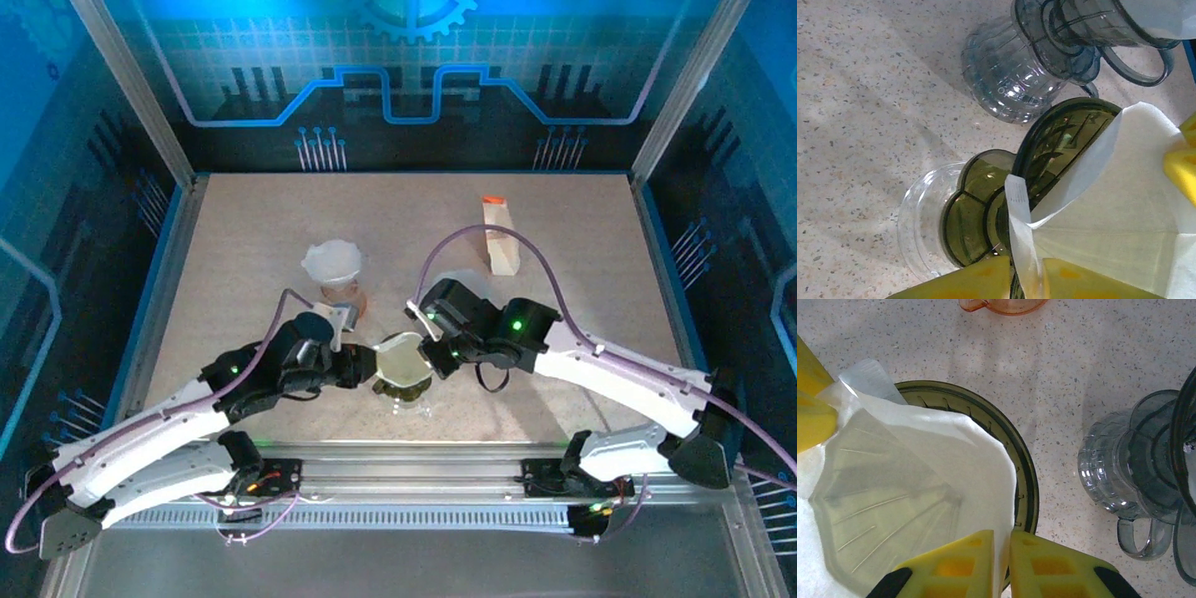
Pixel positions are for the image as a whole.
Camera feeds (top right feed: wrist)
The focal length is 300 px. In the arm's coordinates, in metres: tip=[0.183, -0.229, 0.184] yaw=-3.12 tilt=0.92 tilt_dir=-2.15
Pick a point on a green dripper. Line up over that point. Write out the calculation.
Green dripper: at (1063, 138)
Going straight down, the gripper lands at: (1025, 272)
Gap right in the image: about 0.034 m
Gap up in the image: about 0.057 m
Image right, in the arm's axes = (cos(yaw), sin(yaw)) = (cos(-3.12), sin(-3.12)) = (-1.000, -0.022)
Image up, in the arm's axes = (-sin(yaw), cos(yaw)) = (0.022, -1.000)
Move = gap right * image right + gap up * image up = 0.034 * (-1.000, -0.022) + 0.057 * (0.022, -1.000) = (-0.033, -0.058) m
Target = tip + move = (0.183, -0.229) + (-0.033, -0.058) = (0.150, -0.287) m
Distance to move = sqrt((-0.033)^2 + (-0.058)^2) = 0.067 m
Lined up before the move (within 0.02 m)? 0.067 >= 0.02, so no
